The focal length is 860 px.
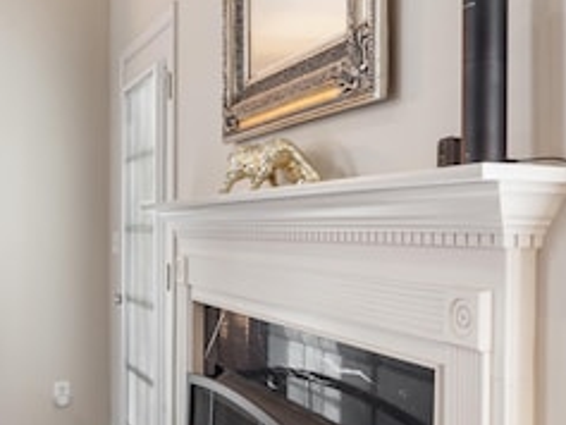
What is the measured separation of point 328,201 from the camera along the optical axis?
1.67 m

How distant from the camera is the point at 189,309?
281 cm

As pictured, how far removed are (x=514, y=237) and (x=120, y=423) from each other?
11.3ft

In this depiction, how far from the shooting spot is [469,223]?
1.28 metres

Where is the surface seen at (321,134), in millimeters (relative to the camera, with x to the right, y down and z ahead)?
(93, -182, 2122)

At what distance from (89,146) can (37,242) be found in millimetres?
568

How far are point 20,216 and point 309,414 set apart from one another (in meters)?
2.98

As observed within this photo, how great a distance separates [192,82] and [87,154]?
1540mm

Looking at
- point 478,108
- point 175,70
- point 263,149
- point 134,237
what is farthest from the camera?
point 134,237

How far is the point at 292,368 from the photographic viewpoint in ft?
6.76

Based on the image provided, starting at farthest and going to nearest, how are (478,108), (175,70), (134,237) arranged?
(134,237) → (175,70) → (478,108)

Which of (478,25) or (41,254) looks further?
(41,254)

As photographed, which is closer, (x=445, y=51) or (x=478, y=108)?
(x=478, y=108)

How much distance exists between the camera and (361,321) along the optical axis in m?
1.65

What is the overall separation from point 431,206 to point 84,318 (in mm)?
3510

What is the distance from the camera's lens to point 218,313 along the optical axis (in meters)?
2.65

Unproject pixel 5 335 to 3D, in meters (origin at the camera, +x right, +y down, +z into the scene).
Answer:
(-1.41, 0.63, 4.38)

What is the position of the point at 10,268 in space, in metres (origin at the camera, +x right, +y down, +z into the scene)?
(-1.38, 0.29, 4.42)

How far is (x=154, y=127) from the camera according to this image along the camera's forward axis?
12.2 ft

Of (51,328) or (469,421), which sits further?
(51,328)

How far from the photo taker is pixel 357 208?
5.21 feet

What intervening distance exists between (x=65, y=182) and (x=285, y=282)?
2.79m

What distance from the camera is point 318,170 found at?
2112 millimetres
